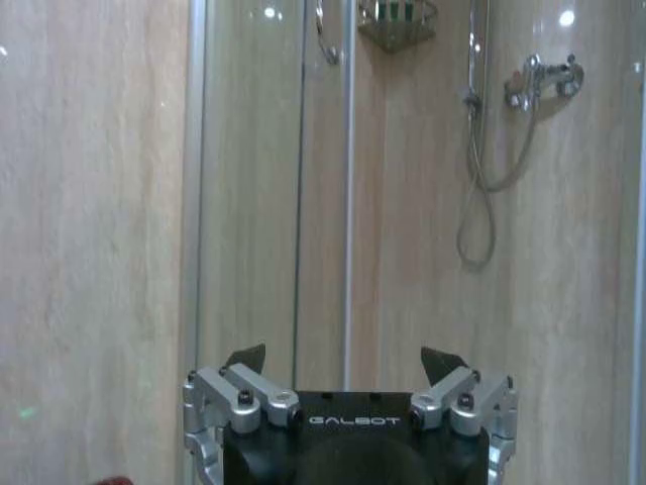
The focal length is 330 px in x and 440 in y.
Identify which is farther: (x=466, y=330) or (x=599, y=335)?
(x=466, y=330)

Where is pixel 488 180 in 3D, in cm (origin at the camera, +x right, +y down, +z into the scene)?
(56.3, -16.5, 113.8)

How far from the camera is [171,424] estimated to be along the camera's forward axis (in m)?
0.79

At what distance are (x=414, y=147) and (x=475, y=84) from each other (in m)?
0.27

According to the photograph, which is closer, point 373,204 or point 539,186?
point 539,186

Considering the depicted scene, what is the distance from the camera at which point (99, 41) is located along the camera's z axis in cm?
67.9

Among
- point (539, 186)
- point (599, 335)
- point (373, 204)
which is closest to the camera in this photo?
point (599, 335)

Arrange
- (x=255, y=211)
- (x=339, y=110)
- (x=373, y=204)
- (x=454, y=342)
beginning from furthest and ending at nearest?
(x=373, y=204) → (x=454, y=342) → (x=255, y=211) → (x=339, y=110)

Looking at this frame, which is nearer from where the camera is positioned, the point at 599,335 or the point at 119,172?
the point at 119,172

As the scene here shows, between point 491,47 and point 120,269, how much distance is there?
4.066 feet

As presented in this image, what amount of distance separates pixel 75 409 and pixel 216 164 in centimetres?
48.1

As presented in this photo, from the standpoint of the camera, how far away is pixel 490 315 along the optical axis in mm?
1104

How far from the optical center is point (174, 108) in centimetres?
78.5

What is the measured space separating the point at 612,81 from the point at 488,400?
1.15 meters

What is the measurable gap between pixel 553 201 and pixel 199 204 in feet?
3.36

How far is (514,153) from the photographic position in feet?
3.57

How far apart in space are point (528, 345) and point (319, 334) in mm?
812

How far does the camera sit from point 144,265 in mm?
746

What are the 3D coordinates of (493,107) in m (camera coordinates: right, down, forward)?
(0.581, -0.353, 1.140)

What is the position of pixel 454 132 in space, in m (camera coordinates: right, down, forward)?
(0.477, -0.306, 1.214)

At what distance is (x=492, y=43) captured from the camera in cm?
115.2

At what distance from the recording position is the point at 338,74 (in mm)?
550

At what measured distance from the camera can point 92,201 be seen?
2.213 ft
